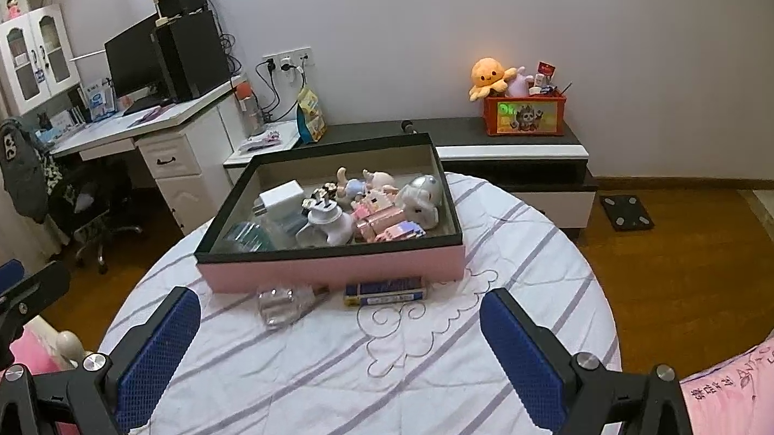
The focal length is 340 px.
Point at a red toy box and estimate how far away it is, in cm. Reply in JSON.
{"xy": [525, 113], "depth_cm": 109.1}
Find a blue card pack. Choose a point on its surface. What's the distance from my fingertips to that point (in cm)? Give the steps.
Where the fingertips would meet: at (340, 288), depth ≈ 12.9 cm
Blue card pack: at (385, 294), depth ≈ 30.3 cm
Ahead = object depth - fingertip depth = 30.3 - 12.9 = 17.4 cm
Right of the fingertips ≈ 4.4 cm
Down from the fingertips ≈ 5.5 cm
Distance = √(ahead² + right² + down²) = √(17.4² + 4.4² + 5.5²) = 18.8 cm
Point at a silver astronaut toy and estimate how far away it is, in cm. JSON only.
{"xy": [421, 198], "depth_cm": 35.9}
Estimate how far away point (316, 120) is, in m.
1.433
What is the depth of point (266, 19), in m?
1.355
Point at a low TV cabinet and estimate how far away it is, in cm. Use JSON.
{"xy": [507, 149], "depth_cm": 107.4}
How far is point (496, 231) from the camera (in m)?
0.348
